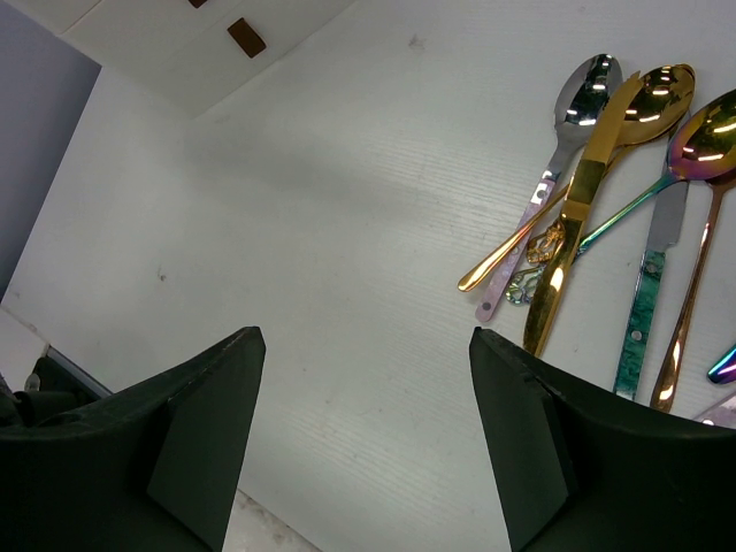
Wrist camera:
Would the brown drawer handle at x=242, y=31 need a longer hook than the gold spoon at x=658, y=108 to pull it in to the camera?
Answer: yes
Pushing the silver spoon at x=587, y=92 away from the brown drawer handle: right or left, camera view?
Answer: right
Viewed from the camera, which direction does the silver spoon at x=587, y=92 move if it trades places with the brown drawer handle: left or right?
Answer: left
Does the gold spoon at x=658, y=108 fall short of being as far from the camera as the brown drawer handle?
Answer: yes
